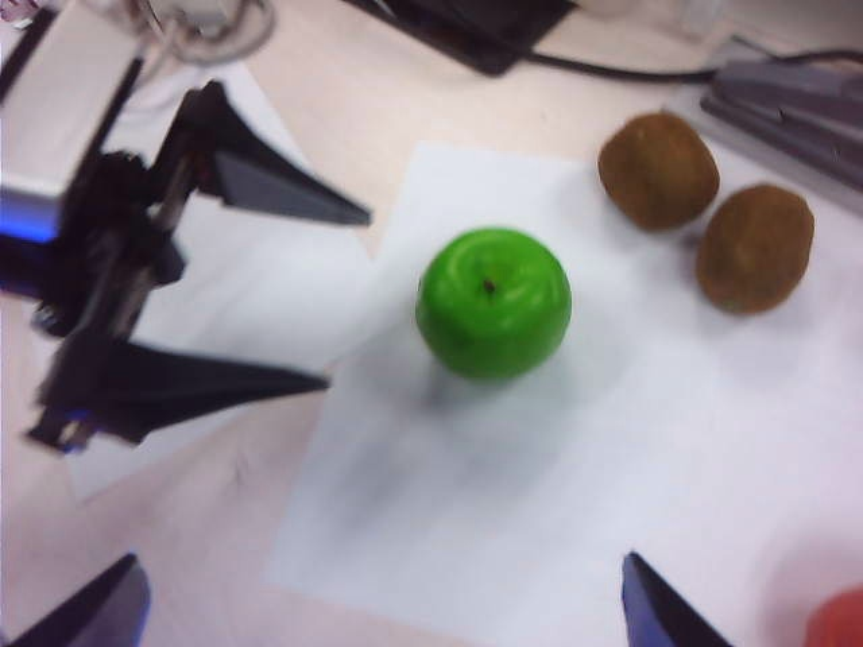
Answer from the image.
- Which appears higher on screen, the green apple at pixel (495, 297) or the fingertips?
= the green apple at pixel (495, 297)
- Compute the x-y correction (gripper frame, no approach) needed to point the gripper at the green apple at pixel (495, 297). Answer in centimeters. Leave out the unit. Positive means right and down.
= (3.2, 6.1)
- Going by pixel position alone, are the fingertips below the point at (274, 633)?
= no
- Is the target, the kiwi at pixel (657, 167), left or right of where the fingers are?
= right
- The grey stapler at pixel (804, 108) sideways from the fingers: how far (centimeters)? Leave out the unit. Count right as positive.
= 22.1
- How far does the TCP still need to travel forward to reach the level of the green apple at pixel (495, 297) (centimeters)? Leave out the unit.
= 19.3
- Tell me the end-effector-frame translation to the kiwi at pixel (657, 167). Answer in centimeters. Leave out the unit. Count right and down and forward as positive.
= (12.4, 2.4, 27.7)
